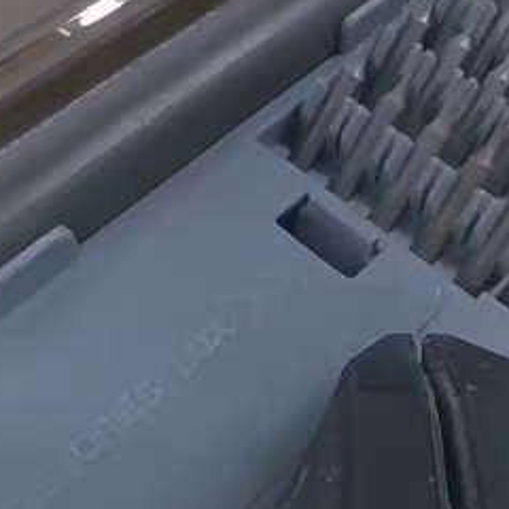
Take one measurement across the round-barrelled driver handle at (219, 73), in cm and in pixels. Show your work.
True span ≈ 1.6 cm
Edges: (187, 30), (249, 113)
Span in the image = √((249 - 187)² + (113 - 30)²) = 104 px
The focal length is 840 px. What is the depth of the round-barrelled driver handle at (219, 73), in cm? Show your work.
Distance from the camera = focal length · true span / span in the image = 840 · 1.6 / 104 = 12.9 cm
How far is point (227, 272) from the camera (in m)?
0.114
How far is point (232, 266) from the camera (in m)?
0.114
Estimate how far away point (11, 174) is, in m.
0.109
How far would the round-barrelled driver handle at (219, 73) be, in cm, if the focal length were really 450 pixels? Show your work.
Distance from the camera = focal length · true span / span in the image = 450 · 1.6 / 104 = 6.9 cm
